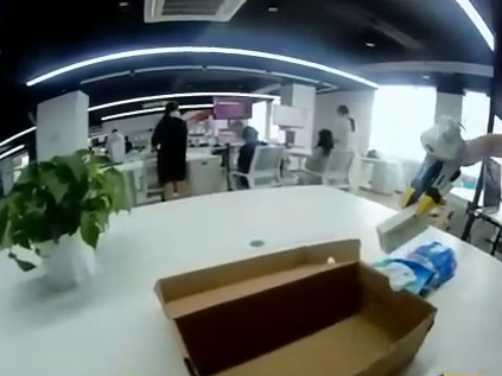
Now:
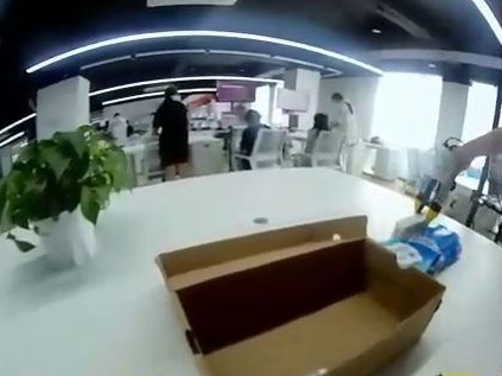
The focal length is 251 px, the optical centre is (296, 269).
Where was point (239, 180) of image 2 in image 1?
[236, 200]
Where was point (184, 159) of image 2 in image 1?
[182, 177]
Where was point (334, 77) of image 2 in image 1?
[329, 92]
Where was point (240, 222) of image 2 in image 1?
[237, 244]
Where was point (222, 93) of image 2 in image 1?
[219, 109]
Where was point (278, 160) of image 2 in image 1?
[275, 177]
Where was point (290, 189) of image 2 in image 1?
[286, 208]
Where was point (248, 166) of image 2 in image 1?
[246, 184]
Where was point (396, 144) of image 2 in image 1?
[393, 156]
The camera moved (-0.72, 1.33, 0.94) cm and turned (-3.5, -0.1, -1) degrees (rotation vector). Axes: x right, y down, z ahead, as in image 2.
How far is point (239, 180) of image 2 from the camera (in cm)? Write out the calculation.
In image 1: (236, 200)
Lens distortion: too large to triangulate
Depth: about 94.7 cm
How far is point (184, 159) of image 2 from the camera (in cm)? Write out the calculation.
In image 1: (182, 177)
Lens distortion: too large to triangulate
Depth: about 237.2 cm
